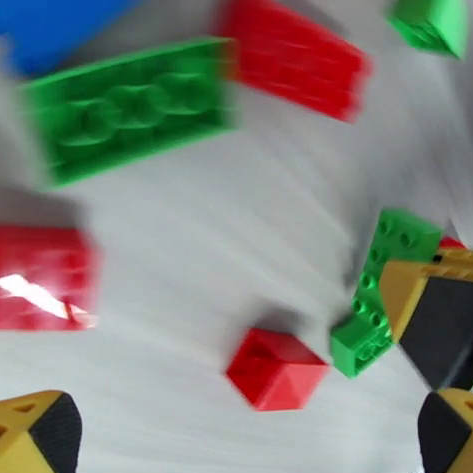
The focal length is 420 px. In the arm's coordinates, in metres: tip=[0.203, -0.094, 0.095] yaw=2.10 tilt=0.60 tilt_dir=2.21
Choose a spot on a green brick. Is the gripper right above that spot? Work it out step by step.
Green brick: pixel (113, 112)
Going straight down, the gripper lands at: (109, 270)
Gap right in the image ≈ 0.001 m
Gap up in the image ≈ 0.062 m
Image right, in the arm's axes = (cos(yaw), sin(yaw)) = (cos(2.10), sin(2.10)) = (-0.505, 0.863)
Image up, in the arm's axes = (-sin(yaw), cos(yaw)) = (-0.863, -0.505)
Move = gap right × image right + gap up × image up = 0.001 × (-0.505, 0.863) + 0.062 × (-0.863, -0.505) = (-0.054, -0.030) m
Target = tip + move = (0.203, -0.094) + (-0.054, -0.030) = (0.149, -0.124) m
Length of the move = √((-0.054)² + (-0.030)²) = 0.062 m
Lined up (within 0.02 m)? 0.062 ≥ 0.02, so no
